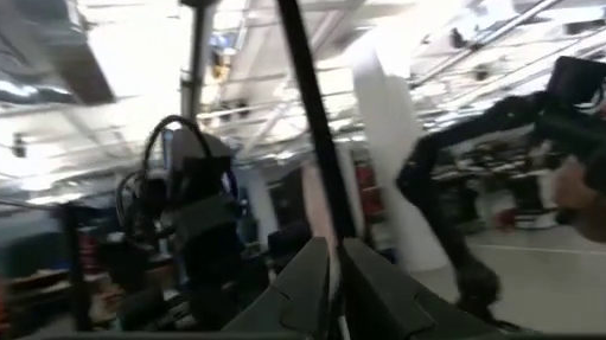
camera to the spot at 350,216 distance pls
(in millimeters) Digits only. 695
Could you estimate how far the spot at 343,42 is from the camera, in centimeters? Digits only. 431.7
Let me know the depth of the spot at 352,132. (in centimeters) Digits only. 495.4
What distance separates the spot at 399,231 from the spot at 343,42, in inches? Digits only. 86.6
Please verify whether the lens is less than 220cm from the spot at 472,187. no
